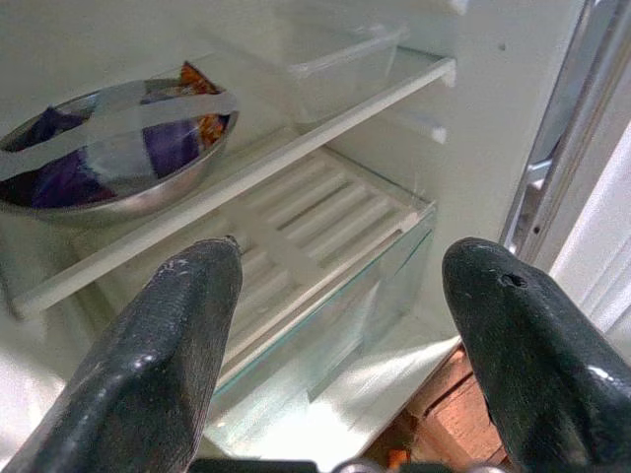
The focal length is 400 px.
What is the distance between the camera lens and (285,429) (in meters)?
0.514

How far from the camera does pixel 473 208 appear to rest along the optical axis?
1.471ft

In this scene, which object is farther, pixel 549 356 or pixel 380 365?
pixel 380 365

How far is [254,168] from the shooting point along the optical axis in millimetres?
273

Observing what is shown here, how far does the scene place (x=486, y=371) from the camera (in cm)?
8.1

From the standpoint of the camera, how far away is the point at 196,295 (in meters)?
0.069

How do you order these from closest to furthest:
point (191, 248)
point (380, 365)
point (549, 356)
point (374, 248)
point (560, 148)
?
point (549, 356) < point (191, 248) < point (560, 148) < point (374, 248) < point (380, 365)

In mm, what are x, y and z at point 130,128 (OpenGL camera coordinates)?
(-125, 73, -267)

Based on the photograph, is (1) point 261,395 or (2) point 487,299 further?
(1) point 261,395

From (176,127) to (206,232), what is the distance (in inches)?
7.56

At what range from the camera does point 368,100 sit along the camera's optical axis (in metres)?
0.322

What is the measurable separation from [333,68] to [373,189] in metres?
0.199

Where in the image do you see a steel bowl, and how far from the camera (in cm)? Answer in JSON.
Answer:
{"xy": [108, 148], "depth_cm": 25.9}

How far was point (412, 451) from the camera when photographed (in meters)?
0.687

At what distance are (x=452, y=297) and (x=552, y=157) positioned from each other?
0.321 meters

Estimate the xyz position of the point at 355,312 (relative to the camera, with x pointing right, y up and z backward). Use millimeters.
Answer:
(47, -93, -487)

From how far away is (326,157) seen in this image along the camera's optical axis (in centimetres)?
52.3

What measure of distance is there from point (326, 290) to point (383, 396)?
0.783 ft
